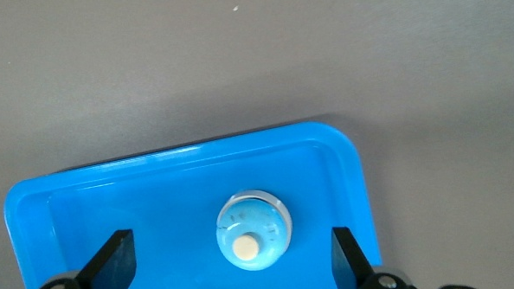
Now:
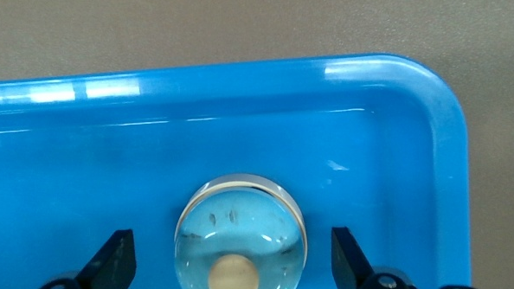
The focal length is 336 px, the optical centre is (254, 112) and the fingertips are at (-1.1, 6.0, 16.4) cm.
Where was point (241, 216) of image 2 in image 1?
[246, 215]
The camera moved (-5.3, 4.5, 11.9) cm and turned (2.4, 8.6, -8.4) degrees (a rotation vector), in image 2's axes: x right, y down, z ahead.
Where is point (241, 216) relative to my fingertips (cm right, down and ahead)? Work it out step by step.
Match in image 1: (246, 215)
Lens distortion: small
Corrected for the turn = (246, 215) rotated by (-2.4, -8.6, 8.4) degrees = (178, 227)
Parallax in x = 178 - 241 = -63 px
Pixels from centre = 178 - 254 = -76 px
Depth = (focal length × move right - pixels from centre × move ahead) / parallax = (336 × (-5.3) - (-76) × 11.9) / (-63) = (-1780.8 - (-904.4)) / (-63) = -876.4 / (-63) = 13.9 cm
Right of the camera = (x - centre x) × depth / focal length = (241 - 254) × 13.9 / 336 = -0.5 cm
Down from the camera = (y - centre y) × depth / focal length = (216 - 112) × 13.9 / 336 = 4.3 cm
Offset = (right, down, depth) - fingertips = (-0.5, 4.3, 13.9) - (-1.1, 6.0, 16.4) = (0.6, -1.7, -2.5) cm
Between the fingers? no
